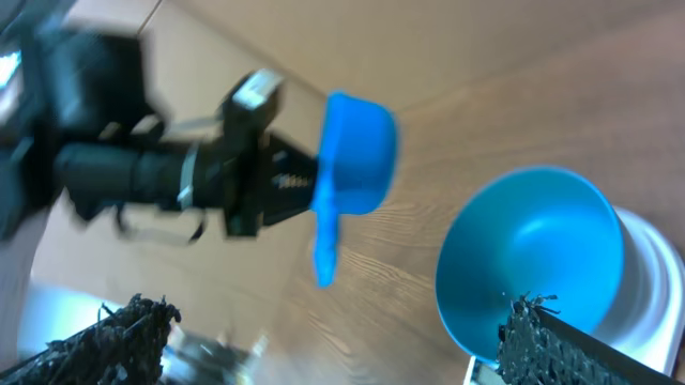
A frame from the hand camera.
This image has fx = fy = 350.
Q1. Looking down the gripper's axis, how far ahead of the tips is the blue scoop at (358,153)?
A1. 5.4 in.

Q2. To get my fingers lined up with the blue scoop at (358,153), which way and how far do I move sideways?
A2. Right: 0.4 in.

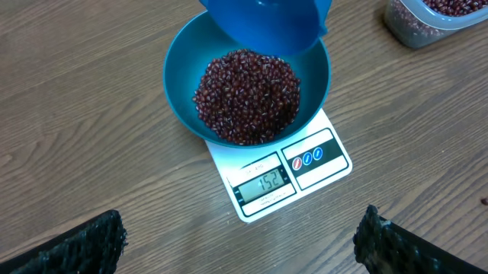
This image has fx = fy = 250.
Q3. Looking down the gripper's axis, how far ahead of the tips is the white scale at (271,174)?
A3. 7.0 in.

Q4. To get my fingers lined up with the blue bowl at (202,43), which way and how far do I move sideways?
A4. Left: 2.0 in.

